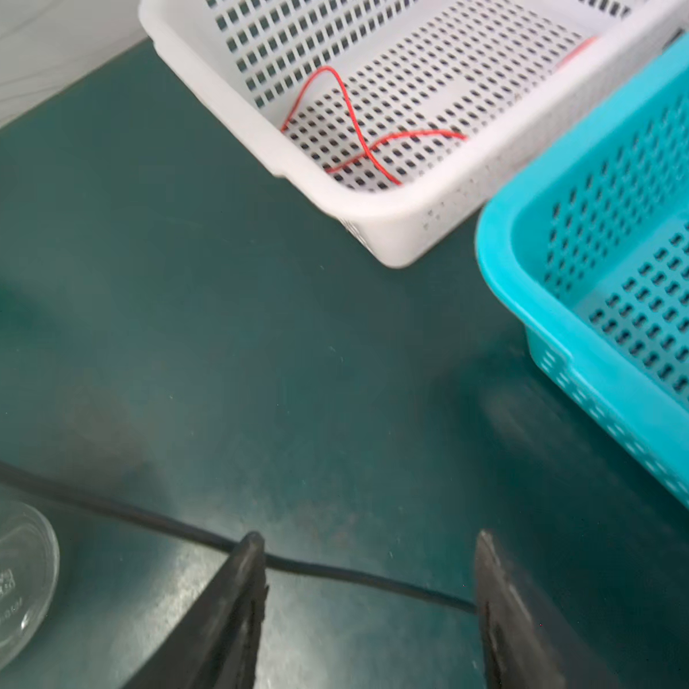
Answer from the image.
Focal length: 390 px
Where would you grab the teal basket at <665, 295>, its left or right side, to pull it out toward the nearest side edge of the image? right
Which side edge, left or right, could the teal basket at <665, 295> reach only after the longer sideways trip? left
